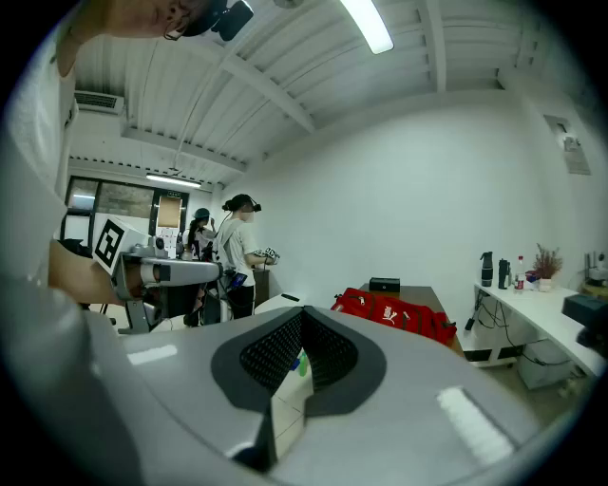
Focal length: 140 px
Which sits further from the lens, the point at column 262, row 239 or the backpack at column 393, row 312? point at column 262, row 239
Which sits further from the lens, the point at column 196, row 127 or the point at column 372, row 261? point at column 196, row 127
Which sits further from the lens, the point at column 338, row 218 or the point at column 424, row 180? point at column 338, row 218
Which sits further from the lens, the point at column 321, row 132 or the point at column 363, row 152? point at column 321, row 132
